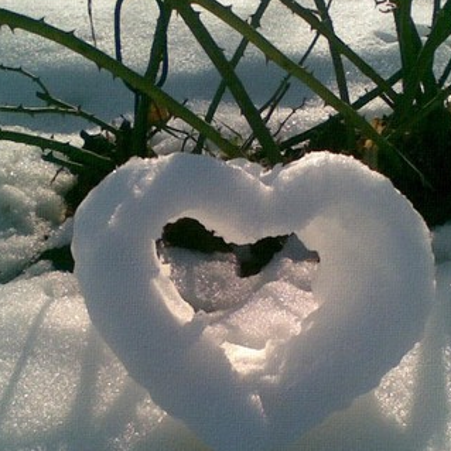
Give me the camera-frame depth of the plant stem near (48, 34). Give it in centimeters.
99.3 centimeters from the camera.

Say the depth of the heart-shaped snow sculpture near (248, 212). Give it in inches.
The camera is 32.8 inches from the heart-shaped snow sculpture near (248, 212).

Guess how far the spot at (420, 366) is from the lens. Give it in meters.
Its depth is about 0.928 meters.

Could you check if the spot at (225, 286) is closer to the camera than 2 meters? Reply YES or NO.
YES

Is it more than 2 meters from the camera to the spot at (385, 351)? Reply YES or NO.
NO

